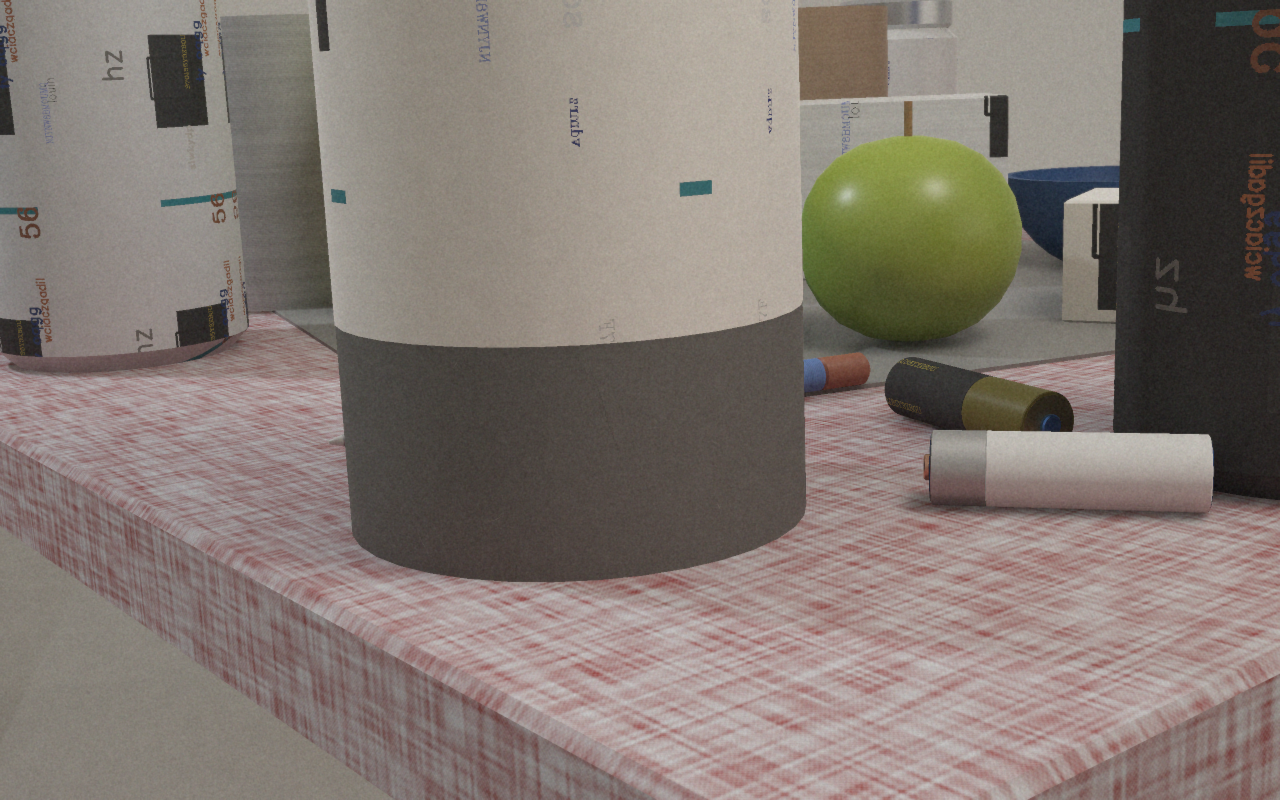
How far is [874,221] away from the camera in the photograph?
1.396ft

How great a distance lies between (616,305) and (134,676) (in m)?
2.191

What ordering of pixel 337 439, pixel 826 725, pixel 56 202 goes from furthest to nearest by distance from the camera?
1. pixel 56 202
2. pixel 337 439
3. pixel 826 725

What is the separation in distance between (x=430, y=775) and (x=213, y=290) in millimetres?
285

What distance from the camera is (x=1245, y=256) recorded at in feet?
0.901

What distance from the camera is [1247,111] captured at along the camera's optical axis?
270 millimetres

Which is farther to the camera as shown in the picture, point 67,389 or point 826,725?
point 67,389

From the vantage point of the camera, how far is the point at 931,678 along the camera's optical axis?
8.26 inches

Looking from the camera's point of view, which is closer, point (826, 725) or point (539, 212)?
point (826, 725)

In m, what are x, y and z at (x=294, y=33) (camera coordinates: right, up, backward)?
(-0.126, 0.133, -0.557)

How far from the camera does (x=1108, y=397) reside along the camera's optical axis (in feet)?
1.236

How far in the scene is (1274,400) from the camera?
27.7 centimetres

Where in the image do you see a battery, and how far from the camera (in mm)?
(1071, 470), 278 mm

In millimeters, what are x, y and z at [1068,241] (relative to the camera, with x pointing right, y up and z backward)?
(132, 49, -472)

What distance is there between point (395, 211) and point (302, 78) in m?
0.332

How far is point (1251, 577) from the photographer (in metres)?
0.245

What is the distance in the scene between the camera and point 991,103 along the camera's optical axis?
57.8cm

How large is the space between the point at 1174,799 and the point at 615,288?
11.2 centimetres
